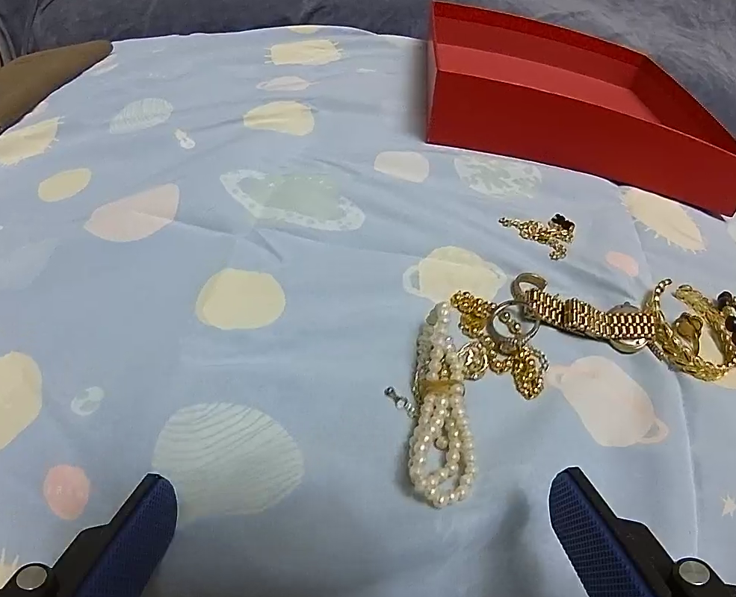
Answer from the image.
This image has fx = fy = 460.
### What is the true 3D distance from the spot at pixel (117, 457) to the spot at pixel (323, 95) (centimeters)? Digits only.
26.6

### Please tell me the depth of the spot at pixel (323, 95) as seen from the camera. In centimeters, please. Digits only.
30.3

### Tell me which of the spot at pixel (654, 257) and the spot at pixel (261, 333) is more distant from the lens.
spot at pixel (654, 257)

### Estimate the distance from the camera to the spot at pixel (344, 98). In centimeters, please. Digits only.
30.2

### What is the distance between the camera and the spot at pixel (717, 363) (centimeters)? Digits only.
17.3

